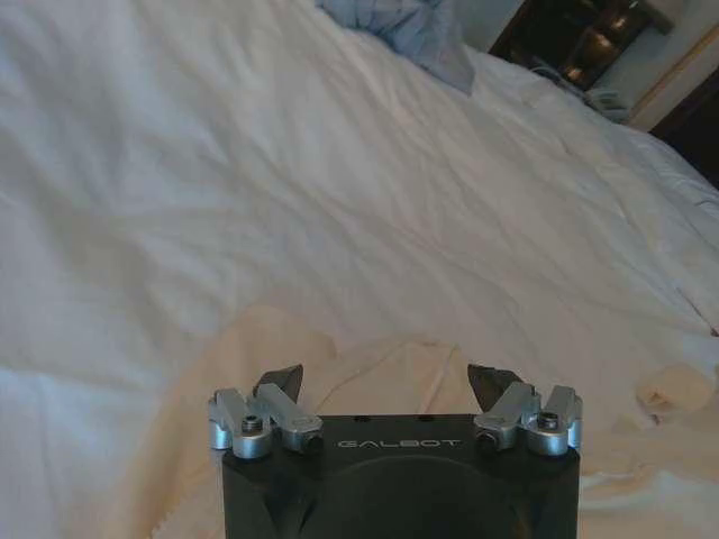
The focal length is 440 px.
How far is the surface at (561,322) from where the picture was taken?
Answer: Estimated at 462 mm.
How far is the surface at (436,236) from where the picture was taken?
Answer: Estimated at 444 mm.
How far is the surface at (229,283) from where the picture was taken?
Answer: Estimated at 269 mm.
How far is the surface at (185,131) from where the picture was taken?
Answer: Estimated at 358 mm.
